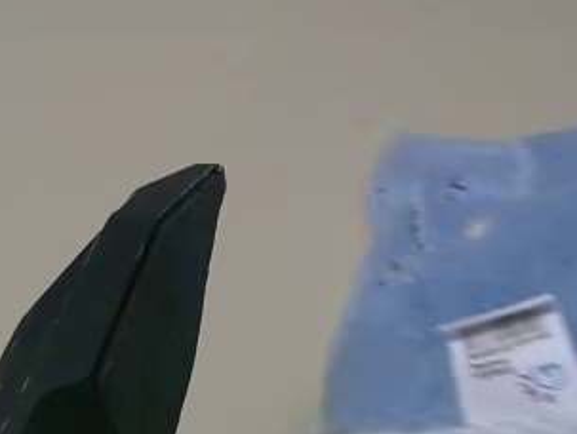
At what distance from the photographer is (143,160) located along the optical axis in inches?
12.17

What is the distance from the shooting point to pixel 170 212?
103mm

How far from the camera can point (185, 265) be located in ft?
0.352

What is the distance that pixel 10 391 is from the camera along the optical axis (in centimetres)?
7.8

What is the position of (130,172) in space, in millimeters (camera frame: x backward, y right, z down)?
(-305, -63, -18)

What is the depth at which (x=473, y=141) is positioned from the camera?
0.307 meters

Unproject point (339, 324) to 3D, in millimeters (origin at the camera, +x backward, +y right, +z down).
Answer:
(-244, 17, 34)

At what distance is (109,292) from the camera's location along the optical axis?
8.9 cm

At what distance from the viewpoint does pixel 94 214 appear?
290 millimetres

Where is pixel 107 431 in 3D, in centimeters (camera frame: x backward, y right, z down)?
(-8.3, -1.9, 2.2)

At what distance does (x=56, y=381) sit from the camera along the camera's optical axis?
0.254ft

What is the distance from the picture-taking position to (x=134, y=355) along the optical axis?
0.293ft
